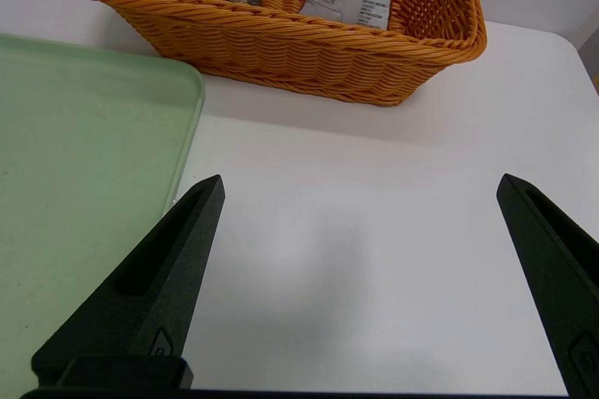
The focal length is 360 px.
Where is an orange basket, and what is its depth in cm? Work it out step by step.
Position in the image: (303, 50)
Endpoints: (160, 53), (482, 53)
Apparent size = 482 - 160 = 322 px
Real size ~ 25.8 cm
Depth = focal length * real size / apparent size = 360 * 25.8 / 322 = 28.8 cm
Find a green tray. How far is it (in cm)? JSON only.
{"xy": [54, 167], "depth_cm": 25.2}
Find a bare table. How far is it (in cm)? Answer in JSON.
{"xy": [359, 222], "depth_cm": 26.8}
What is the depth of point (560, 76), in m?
0.410
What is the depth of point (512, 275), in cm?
26.4
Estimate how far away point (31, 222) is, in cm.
22.9
